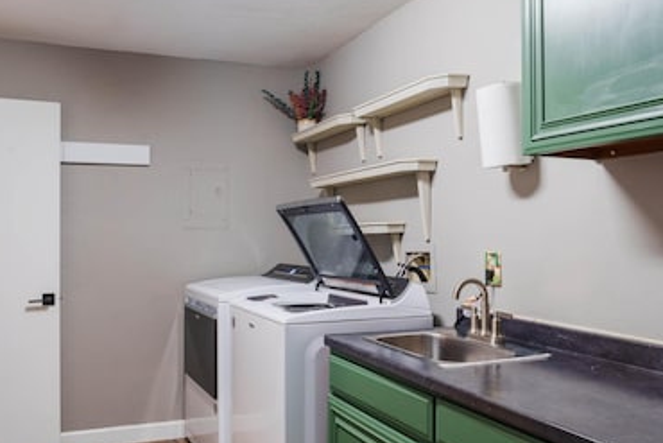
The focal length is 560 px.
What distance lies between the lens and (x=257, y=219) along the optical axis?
3781 mm

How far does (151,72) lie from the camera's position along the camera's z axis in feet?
11.5

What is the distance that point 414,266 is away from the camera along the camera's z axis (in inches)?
106

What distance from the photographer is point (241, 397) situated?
8.43ft

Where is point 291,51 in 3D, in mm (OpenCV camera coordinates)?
(-270, -1065, 3576)

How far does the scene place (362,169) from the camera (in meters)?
2.98

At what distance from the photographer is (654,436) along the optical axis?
1.18 metres

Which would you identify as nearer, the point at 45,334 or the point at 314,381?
the point at 314,381

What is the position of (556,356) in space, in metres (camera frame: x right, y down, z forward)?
(0.72, 0.44, 1.95)

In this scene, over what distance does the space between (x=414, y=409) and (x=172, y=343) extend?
2.22 meters

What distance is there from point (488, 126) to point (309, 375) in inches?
45.5

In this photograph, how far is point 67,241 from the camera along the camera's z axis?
322 cm

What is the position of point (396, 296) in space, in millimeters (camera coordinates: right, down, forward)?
(274, 334, 2541)

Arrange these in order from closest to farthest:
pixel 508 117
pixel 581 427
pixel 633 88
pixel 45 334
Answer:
1. pixel 581 427
2. pixel 633 88
3. pixel 508 117
4. pixel 45 334

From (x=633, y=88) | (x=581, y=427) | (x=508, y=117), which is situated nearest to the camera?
(x=581, y=427)

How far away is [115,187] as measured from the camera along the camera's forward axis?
11.0 ft

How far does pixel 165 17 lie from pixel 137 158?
0.91 m

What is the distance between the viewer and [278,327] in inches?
86.9

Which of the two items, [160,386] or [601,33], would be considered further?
[160,386]

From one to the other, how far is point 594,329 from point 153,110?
2.71 meters

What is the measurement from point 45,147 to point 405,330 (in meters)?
2.22

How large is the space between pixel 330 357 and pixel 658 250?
110 centimetres
